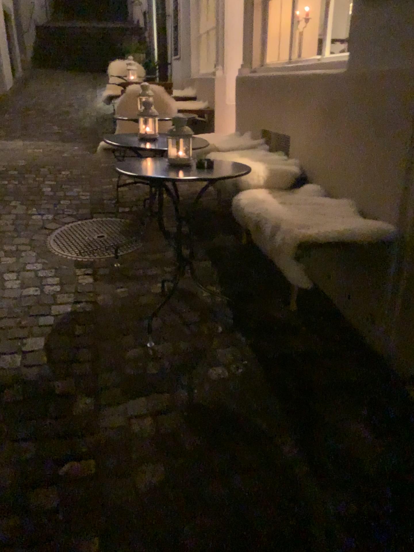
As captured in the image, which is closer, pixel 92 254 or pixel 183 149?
pixel 183 149

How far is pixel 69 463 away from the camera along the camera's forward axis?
1502 millimetres

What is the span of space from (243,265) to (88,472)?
1.55 metres

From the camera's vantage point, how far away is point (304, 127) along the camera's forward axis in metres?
2.47

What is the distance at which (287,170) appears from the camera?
8.19 ft

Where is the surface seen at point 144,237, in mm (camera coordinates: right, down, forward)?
(-438, -233, 3229)

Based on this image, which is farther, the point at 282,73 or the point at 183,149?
the point at 282,73

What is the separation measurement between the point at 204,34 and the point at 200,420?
171 inches

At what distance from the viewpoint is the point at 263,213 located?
2055 mm

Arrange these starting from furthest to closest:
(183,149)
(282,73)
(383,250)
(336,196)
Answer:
1. (282,73)
2. (336,196)
3. (183,149)
4. (383,250)

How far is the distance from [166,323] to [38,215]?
1.82m

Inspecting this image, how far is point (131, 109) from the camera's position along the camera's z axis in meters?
3.79

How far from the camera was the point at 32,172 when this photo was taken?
14.2ft

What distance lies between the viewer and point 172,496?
1417 millimetres

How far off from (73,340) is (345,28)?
6.95ft

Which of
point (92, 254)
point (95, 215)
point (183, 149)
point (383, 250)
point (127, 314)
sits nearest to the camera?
point (383, 250)

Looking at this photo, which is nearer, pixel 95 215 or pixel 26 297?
pixel 26 297

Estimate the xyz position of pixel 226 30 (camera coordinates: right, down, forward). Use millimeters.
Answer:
(183, -2166, 4102)

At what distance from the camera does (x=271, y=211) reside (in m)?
2.07

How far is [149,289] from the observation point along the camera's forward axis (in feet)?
8.40

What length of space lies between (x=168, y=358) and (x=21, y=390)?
23.9 inches

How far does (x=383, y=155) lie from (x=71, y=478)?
63.8 inches

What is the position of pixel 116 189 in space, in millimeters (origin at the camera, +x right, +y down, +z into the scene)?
(-811, -725, 4105)
